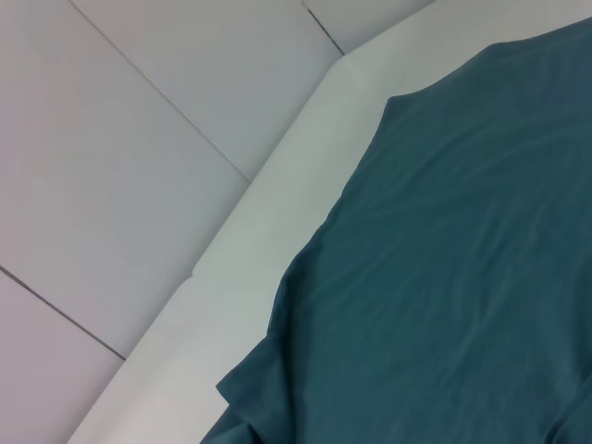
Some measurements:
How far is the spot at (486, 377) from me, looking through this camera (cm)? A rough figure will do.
approx. 36 centimeters
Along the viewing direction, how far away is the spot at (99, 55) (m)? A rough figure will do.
approx. 0.90 meters
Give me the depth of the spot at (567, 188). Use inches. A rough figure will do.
approx. 17 inches
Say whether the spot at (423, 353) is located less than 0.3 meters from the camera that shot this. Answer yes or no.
no
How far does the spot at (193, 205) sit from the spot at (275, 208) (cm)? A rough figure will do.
approx. 20 centimeters
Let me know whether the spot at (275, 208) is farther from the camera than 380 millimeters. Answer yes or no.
yes
